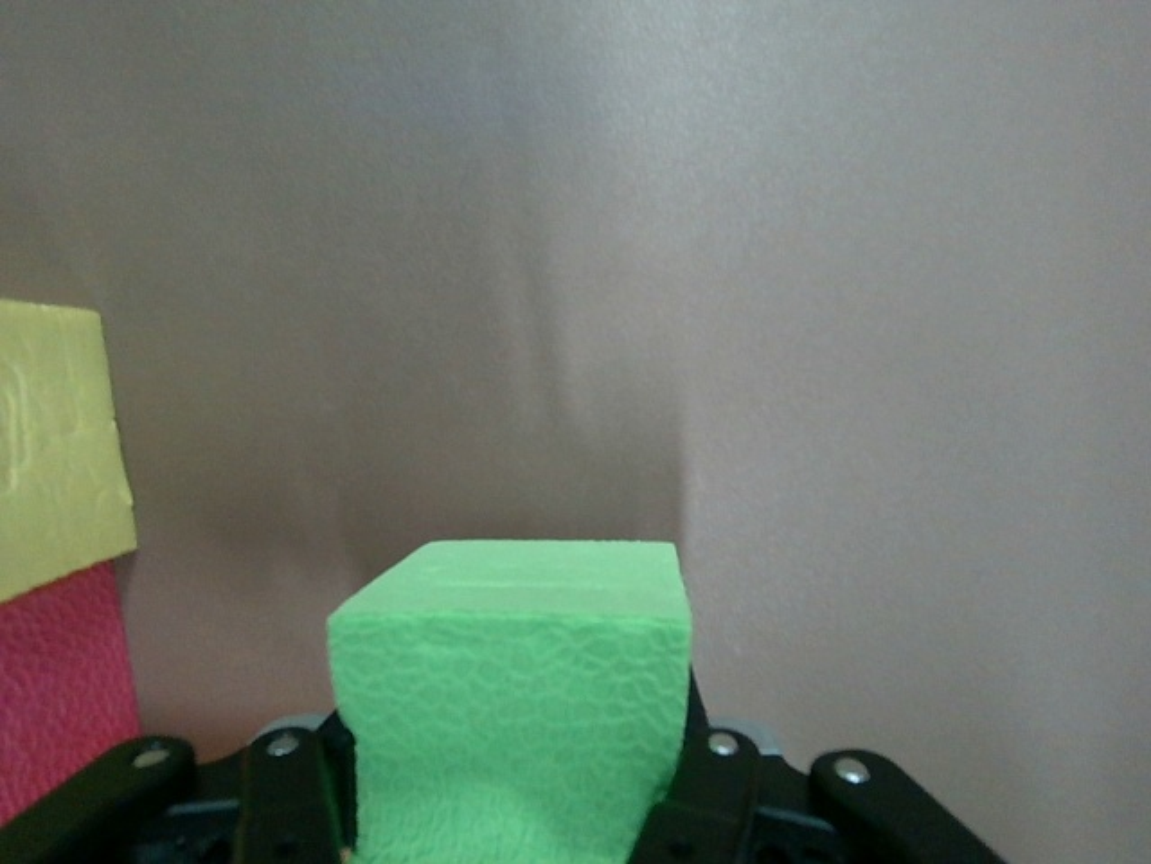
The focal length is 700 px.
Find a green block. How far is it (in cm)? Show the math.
Pixel: (509, 674)
Opposite edges: (337, 702), (684, 702)
Size in the image = 684 - 337 = 347 px
True size: about 5.6 cm
Distance = focal length * true size / size in the image = 700 * 5.6 / 347 = 11.3 cm
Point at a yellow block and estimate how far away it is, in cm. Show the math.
Pixel: (65, 495)
Opposite edges: (68, 308), (68, 573)
Size in the image = 573 - 308 = 265 px
True size: about 6.3 cm
Distance = focal length * true size / size in the image = 700 * 6.3 / 265 = 16.6 cm
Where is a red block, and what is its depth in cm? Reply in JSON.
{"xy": [65, 670], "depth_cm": 16.6}
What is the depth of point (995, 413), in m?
0.18
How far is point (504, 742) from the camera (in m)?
0.11
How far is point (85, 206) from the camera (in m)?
0.17
